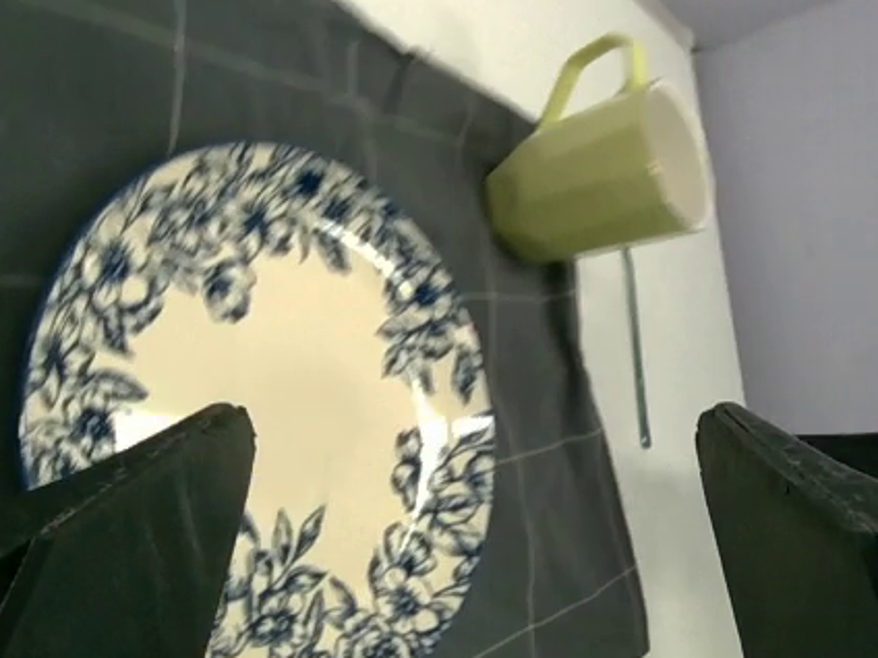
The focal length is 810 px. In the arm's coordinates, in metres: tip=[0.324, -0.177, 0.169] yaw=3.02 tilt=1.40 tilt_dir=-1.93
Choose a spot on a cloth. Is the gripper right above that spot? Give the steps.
Cloth: pixel (48, 38)
Going straight down, the gripper lands at: (49, 505)
Offset right in the image: about -0.038 m
Offset up in the image: about 0.136 m
Image right, in the arm's axes = (cos(yaw), sin(yaw)) = (cos(3.02), sin(3.02)) = (-0.993, 0.121)
Image up, in the arm's axes = (-sin(yaw), cos(yaw)) = (-0.121, -0.993)
Move = offset right * image right + offset up * image up = -0.038 * (-0.993, 0.121) + 0.136 * (-0.121, -0.993) = (0.021, -0.140) m
Goal = tip + move = (0.324, -0.177) + (0.021, -0.140) = (0.345, -0.317) m
Distance to move = sqrt(0.021^2 + (-0.140)^2) = 0.142 m
Lined up (within 0.02 m)? 0.142 >= 0.02, so no
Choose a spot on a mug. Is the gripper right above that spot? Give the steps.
Mug: pixel (613, 172)
Going straight down, the gripper lands at: (49, 505)
Offset right in the image: about 0.201 m
Offset up in the image: about 0.186 m
Image right, in the arm's axes = (cos(yaw), sin(yaw)) = (cos(3.02), sin(3.02)) = (-0.993, 0.121)
Image up, in the arm's axes = (-sin(yaw), cos(yaw)) = (-0.121, -0.993)
Move = offset right * image right + offset up * image up = 0.201 * (-0.993, 0.121) + 0.186 * (-0.121, -0.993) = (-0.222, -0.160) m
Goal = tip + move = (0.324, -0.177) + (-0.222, -0.160) = (0.102, -0.337) m
Distance to move = sqrt((-0.222)^2 + (-0.160)^2) = 0.274 m
Lined up (within 0.02 m)? 0.274 >= 0.02, so no
